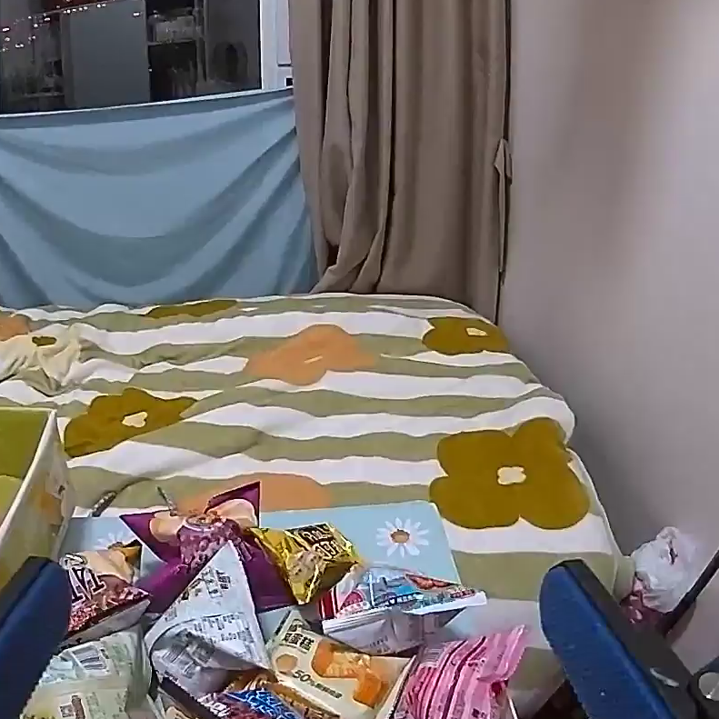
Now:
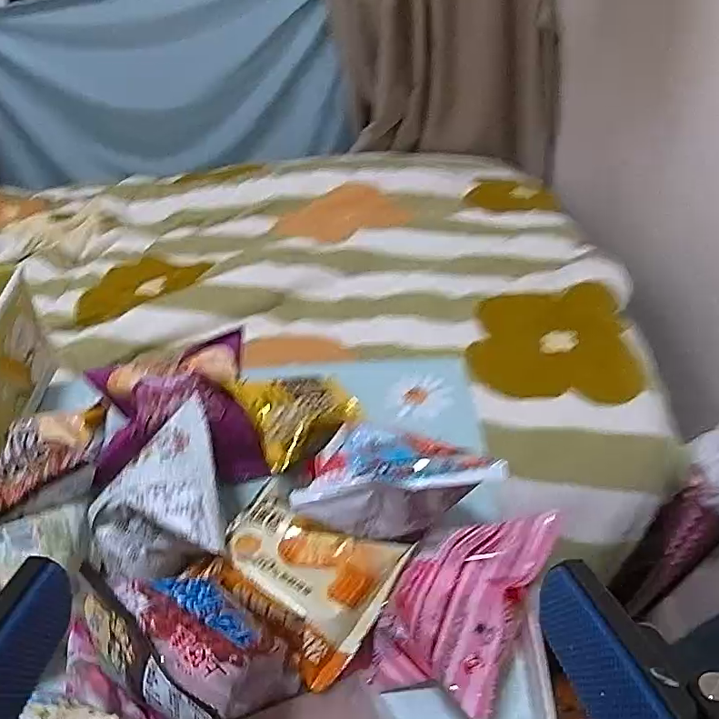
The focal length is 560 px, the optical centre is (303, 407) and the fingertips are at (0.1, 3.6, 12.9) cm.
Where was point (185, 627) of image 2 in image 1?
out of view
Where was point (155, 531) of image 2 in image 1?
[209, 653]
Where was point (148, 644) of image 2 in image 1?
out of view
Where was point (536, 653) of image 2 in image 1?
out of view
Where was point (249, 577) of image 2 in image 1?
[290, 687]
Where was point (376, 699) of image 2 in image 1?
out of view
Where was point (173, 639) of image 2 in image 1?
out of view
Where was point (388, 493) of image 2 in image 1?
[397, 619]
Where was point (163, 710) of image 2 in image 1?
out of view
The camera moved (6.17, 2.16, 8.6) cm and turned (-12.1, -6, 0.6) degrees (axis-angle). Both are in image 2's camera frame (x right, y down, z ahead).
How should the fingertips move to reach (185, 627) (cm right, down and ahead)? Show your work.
In image 1: out of view, so can't triangulate
Depth by eye ≈ 22.7 cm
Right of the camera ≈ -5.1 cm
Down from the camera ≈ 9.6 cm
Offset = (right, down, depth) - fingertips = (-5.1, 9.6, 22.7) - (0.1, 3.6, 12.9) = (-5.2, 6.0, 9.8) cm
Would closing now pinch that exact spot? no
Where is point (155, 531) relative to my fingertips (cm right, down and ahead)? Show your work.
In image 1: (209, 653)
Lens distortion: large, but it mostly cancels out here
With the camera's turn undone = (209, 653) rotated by (12.1, 6, -0.6) degrees = (275, 521)
Shift in x = 275 - 155 = 120 px
Pixels from centre = 275 - 303 = -28 px
Depth = (focal length * move right - pixels from centre * move ahead) / shift = (560 * 6.17 - (-28) * 8.6) / 120 = (3455.2 - (-240.8)) / 120 = 3696 / 120 = 30.8 cm
Right of the camera ≈ -8.5 cm
Down from the camera ≈ 7.1 cm
Offset = (right, down, depth) - fingertips = (-8.5, 7.1, 30.8) - (0.1, 3.6, 12.9) = (-8.6, 3.5, 17.9) cm
Would closing now pinch that exact spot? no
